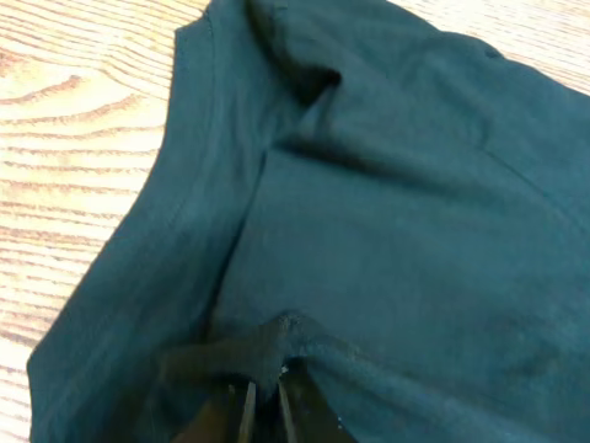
deeper of point (x=491, y=21) and point (x=497, y=382) - Point (x=491, y=21)
measured depth of point (x=108, y=124) - 18.6 centimeters
Euclidean distance point (x=327, y=43) to point (x=153, y=414) - 19.1 centimeters
point (x=327, y=43) camera depth - 20.6 centimeters
farther object (point (x=229, y=118) | point (x=153, y=414)) - Point (x=229, y=118)
sensor-to-point (x=434, y=388) distance - 17.8 centimeters
distance between point (x=108, y=124) and point (x=497, y=382) - 21.6 centimeters
